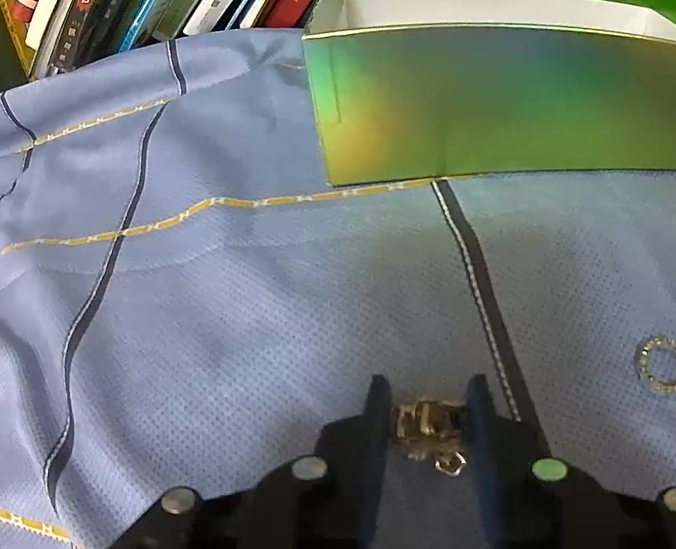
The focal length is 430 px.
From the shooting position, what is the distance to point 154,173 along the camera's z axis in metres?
0.235

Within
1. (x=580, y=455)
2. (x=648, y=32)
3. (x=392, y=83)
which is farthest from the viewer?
(x=648, y=32)

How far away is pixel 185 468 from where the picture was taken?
122 millimetres

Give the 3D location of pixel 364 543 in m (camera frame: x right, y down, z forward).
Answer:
(0.002, 0.048, 0.067)

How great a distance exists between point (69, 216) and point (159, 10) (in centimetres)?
19.2

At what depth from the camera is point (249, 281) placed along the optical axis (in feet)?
0.549

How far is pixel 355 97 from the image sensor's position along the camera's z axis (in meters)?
0.159

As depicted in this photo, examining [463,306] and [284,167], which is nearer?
[463,306]

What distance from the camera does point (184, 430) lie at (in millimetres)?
131

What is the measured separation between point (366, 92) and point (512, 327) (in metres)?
0.103

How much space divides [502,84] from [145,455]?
187 mm

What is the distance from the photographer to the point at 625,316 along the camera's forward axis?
5.09 inches

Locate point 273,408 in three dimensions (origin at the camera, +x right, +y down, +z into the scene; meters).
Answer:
(-0.022, 0.042, 0.133)

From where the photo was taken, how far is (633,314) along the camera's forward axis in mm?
129

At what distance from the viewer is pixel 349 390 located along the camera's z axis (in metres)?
0.133

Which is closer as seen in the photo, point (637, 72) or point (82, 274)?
point (637, 72)

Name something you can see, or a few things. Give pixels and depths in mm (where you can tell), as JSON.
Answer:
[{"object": "sparkly ring", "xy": [640, 359]}, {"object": "green box", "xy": [554, 111], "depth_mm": 155}]

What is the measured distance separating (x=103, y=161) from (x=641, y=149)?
0.322 metres
